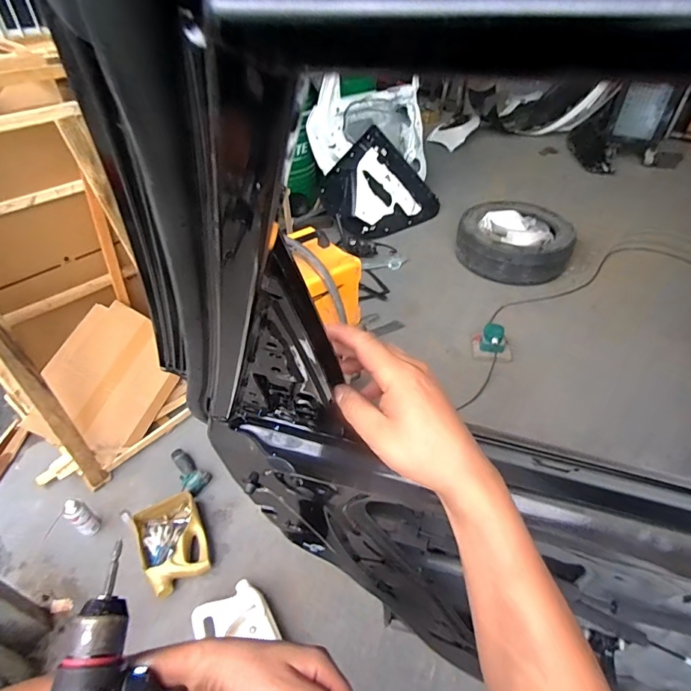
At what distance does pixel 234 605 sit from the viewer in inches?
52.22

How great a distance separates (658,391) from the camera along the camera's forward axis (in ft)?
6.665

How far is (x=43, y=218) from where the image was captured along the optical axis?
1.536m

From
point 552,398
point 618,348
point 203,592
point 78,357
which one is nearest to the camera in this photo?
point 203,592

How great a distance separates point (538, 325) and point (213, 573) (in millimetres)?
2010

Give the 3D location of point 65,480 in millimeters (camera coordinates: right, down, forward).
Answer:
(-1078, 520, 1661)

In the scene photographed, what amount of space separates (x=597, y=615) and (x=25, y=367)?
4.925ft

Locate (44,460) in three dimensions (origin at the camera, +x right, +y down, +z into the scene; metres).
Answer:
(-1.218, 0.464, 1.746)

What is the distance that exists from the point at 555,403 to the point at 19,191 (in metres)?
2.233

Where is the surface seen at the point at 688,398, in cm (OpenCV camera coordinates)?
(153.1, 23.9, 192.8)

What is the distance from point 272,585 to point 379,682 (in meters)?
0.431

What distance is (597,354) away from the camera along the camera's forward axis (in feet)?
7.264

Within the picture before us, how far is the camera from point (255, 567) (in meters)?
1.458

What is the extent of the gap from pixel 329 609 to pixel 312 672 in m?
1.224

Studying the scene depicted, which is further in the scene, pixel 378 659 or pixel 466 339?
pixel 466 339

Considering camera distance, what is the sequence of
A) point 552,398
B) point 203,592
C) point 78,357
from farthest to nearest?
point 552,398
point 78,357
point 203,592

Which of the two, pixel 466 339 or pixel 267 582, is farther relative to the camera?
pixel 466 339

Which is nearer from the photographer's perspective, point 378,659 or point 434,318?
point 378,659

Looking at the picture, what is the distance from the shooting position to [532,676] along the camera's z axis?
0.263 metres

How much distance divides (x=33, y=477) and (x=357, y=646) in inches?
54.48

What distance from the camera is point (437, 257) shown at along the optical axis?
283.7 centimetres

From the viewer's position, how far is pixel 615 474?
39.4 centimetres

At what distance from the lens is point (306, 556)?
1.456 metres
